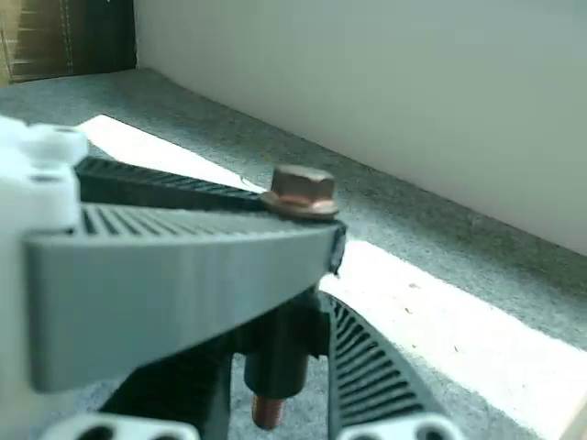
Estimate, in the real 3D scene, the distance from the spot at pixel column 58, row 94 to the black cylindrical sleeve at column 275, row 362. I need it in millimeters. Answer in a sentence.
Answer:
Measured in 3D, the distance from the spot at pixel column 58, row 94 to the black cylindrical sleeve at column 275, row 362 is 599 millimeters.
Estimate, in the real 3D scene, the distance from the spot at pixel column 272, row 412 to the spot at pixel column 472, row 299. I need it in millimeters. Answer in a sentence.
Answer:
Measured in 3D, the distance from the spot at pixel column 272, row 412 to the spot at pixel column 472, row 299 is 262 millimeters.
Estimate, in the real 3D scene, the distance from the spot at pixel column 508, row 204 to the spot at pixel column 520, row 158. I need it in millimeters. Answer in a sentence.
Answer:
Measured in 3D, the distance from the spot at pixel column 508, row 204 to the spot at pixel column 520, row 158 is 52 millimeters.
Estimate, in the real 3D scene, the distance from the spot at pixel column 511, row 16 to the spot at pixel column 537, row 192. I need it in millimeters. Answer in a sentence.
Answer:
Measured in 3D, the distance from the spot at pixel column 511, row 16 to the spot at pixel column 537, row 192 is 170 millimeters.
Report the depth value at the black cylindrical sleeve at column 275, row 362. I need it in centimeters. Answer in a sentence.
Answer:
Along the camera's viewing axis, the black cylindrical sleeve at column 275, row 362 is 10.8 centimeters out.
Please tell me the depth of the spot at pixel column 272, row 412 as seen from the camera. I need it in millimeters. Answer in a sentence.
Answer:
In this image, the depth of the spot at pixel column 272, row 412 is roughly 116 millimeters.
